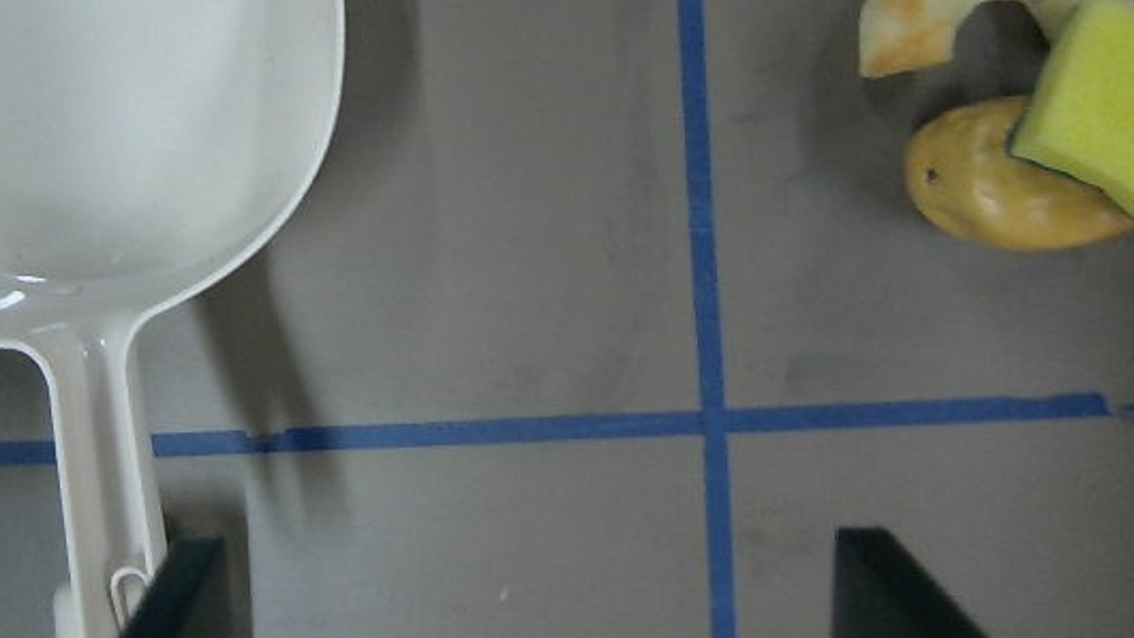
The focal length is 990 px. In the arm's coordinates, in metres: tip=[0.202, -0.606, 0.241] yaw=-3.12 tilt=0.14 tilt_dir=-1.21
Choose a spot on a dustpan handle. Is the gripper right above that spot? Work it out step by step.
Dustpan handle: pixel (110, 495)
Where the gripper would land: (517, 359)
Gap right in the image ≈ -0.139 m
Gap up in the image ≈ -0.034 m
Image right, in the arm's axes = (cos(yaw), sin(yaw)) = (cos(-3.12), sin(-3.12)) = (-1.000, -0.022)
Image up, in the arm's axes = (-sin(yaw), cos(yaw)) = (0.022, -1.000)
Move = gap right × image right + gap up × image up = -0.139 × (-1.000, -0.022) + (-0.034) × (0.022, -1.000) = (0.138, 0.037) m
Target = tip + move = (0.202, -0.606) + (0.138, 0.037) = (0.340, -0.569) m
Distance to move = √(0.138² + 0.037²) = 0.143 m
Lined up (within 0.02 m)? 0.143 ≥ 0.02, so no
